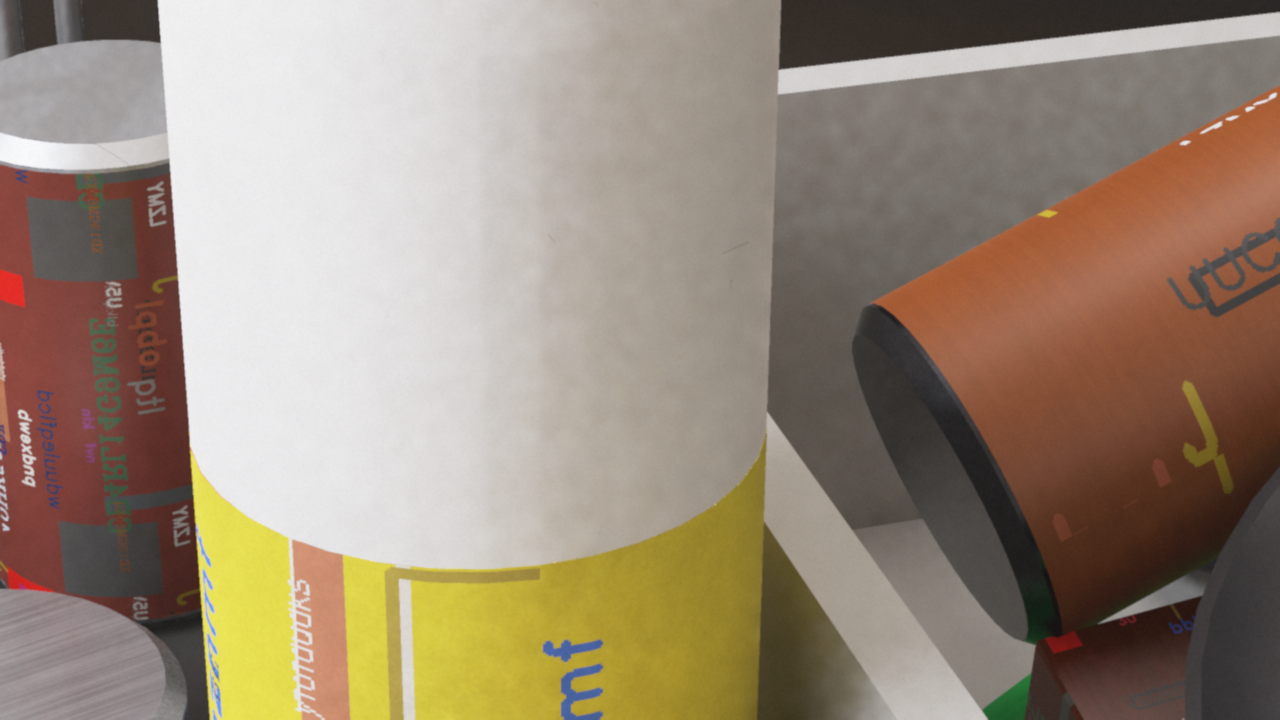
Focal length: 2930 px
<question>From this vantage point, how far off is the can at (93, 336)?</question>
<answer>around 634mm</answer>
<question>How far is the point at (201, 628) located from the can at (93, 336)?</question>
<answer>around 81mm</answer>
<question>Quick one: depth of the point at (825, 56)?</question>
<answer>around 1012mm</answer>
